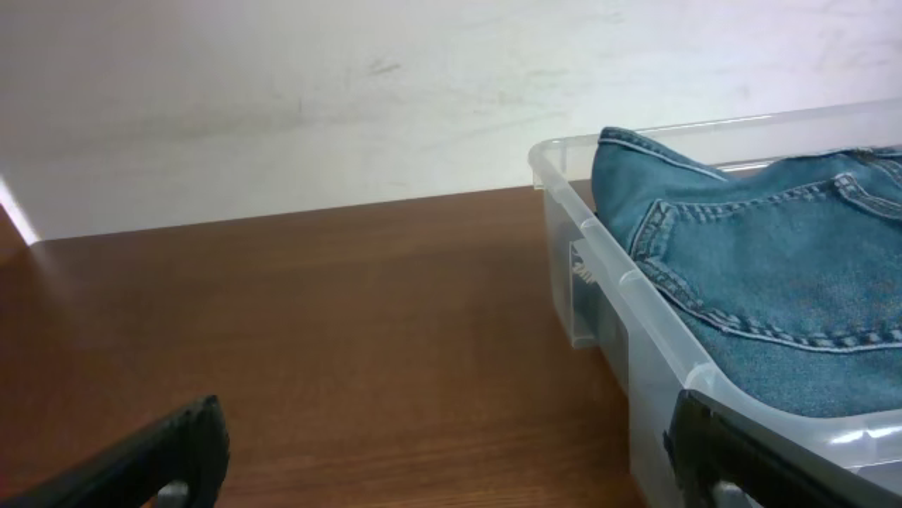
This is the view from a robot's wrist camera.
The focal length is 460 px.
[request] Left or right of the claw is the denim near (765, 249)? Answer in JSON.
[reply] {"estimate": "right"}
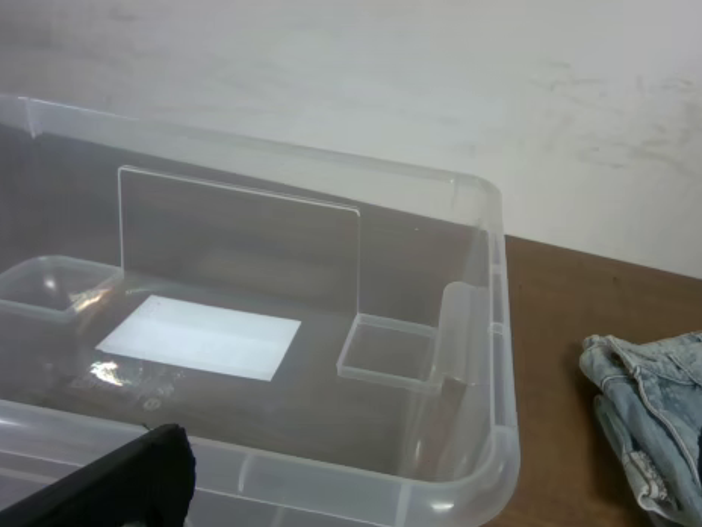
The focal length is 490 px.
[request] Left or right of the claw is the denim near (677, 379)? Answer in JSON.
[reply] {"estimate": "right"}
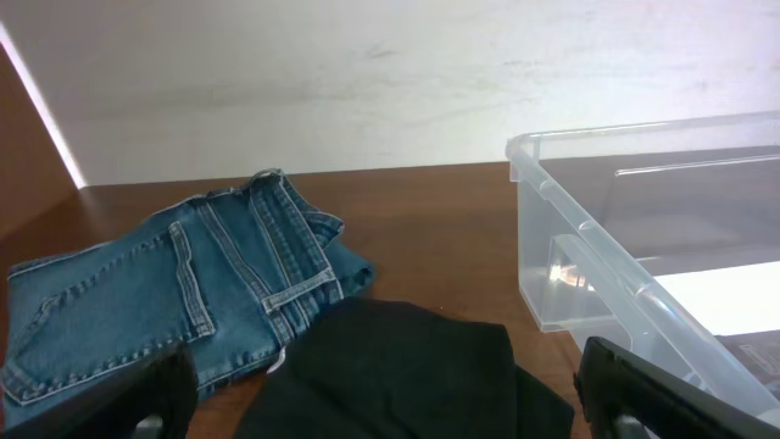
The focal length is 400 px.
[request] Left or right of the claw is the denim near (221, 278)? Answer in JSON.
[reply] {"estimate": "left"}
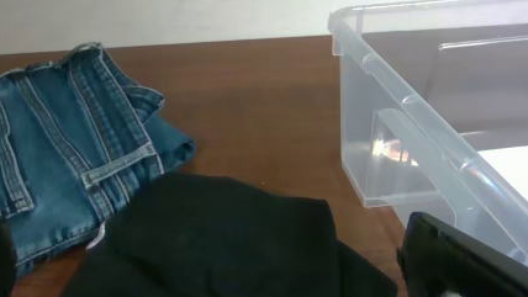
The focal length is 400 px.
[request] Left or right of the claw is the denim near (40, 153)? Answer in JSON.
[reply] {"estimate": "left"}
